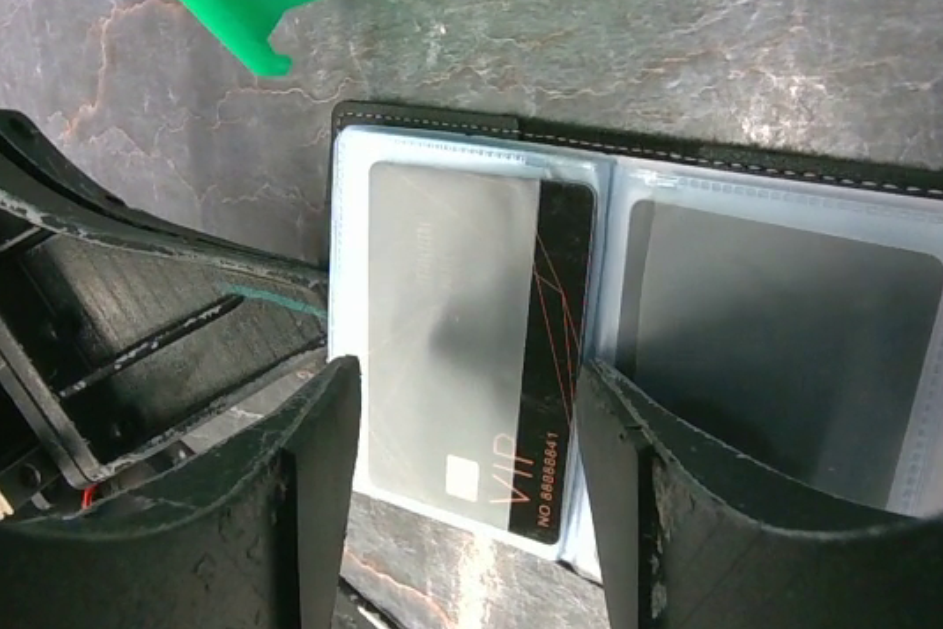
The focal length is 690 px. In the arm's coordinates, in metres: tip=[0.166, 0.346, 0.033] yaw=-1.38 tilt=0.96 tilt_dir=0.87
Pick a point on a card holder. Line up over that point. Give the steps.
Card holder: pixel (834, 312)
Going straight down, the gripper lands at: (502, 361)
Offset right in the image ≈ 0.067 m
Offset up in the image ≈ 0.020 m
Image right, in the arm's axes = (cos(yaw), sin(yaw)) = (cos(-1.38), sin(-1.38)) = (0.190, -0.982)
Image up, in the arm's axes = (-sin(yaw), cos(yaw)) = (0.982, 0.190)
Move = offset right × image right + offset up × image up = 0.067 × (0.190, -0.982) + 0.020 × (0.982, 0.190) = (0.032, -0.062) m
New position = tip + move = (0.166, 0.346) + (0.032, -0.062) = (0.198, 0.284) m
Distance to move = √(0.032² + (-0.062)²) = 0.070 m
Lined up to begin with (within 0.02 m)? 0.070 ≥ 0.02, so no
